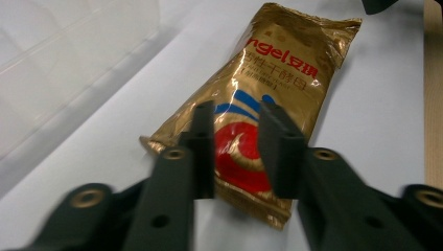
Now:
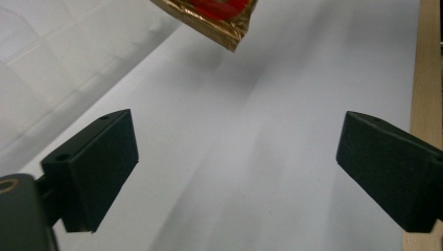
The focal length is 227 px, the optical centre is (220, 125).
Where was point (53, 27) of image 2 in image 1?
[39, 40]
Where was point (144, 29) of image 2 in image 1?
[140, 38]
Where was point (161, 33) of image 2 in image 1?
[158, 42]
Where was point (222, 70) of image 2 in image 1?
hidden
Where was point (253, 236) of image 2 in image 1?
out of view
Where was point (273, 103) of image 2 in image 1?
hidden
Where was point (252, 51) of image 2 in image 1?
hidden
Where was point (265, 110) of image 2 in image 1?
hidden
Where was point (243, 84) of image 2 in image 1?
hidden
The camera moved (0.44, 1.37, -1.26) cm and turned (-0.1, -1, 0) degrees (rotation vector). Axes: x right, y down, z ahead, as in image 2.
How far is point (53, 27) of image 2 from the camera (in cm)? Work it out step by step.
Match in image 1: (39, 40)
Lens distortion: small
Corrected for the turn = (39, 40) rotated by (0.1, 1, 0) degrees = (45, 41)
Disparity in y = 41 - 27 = 14 px
Pixels from centre = 41 - 125 = -84 px
Depth = (focal length * move down - pixels from centre * move ahead) / disparity = (227 * 1.37 - (-84) * (-1.26)) / 14 = (310.99 - 105.84) / 14 = 205.15 / 14 = 14.7 cm
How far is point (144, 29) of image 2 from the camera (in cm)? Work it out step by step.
Match in image 1: (140, 38)
Lens distortion: small
Corrected for the turn = (140, 38) rotated by (0.1, 1, 0) degrees = (144, 38)
Disparity in y = 38 - 29 = 9 px, too small to triangulate
Depth by eye ≈ 22.8 cm
